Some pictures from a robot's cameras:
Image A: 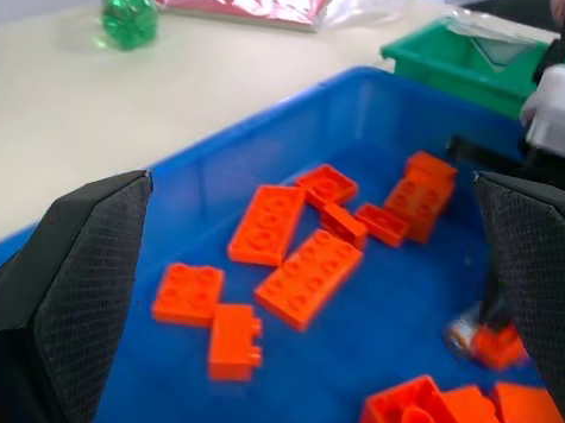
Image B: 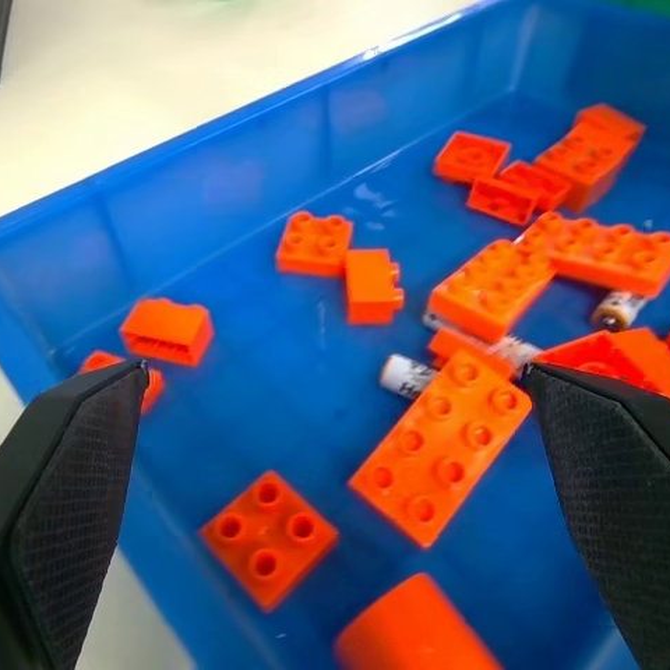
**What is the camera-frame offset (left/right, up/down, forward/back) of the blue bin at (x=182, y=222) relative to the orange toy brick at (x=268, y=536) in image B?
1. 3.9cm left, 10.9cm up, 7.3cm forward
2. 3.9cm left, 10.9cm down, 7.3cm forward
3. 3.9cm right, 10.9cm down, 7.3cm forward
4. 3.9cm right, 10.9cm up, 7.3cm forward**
1

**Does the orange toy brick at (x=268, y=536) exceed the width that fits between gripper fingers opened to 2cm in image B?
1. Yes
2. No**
1

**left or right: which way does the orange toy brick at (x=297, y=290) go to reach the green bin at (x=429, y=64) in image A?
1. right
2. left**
1

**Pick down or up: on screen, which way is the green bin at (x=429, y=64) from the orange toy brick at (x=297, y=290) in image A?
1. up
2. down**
1

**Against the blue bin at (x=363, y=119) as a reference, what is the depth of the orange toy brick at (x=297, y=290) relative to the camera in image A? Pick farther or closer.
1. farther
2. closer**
2

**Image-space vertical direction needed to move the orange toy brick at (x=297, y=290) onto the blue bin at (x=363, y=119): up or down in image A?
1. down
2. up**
2

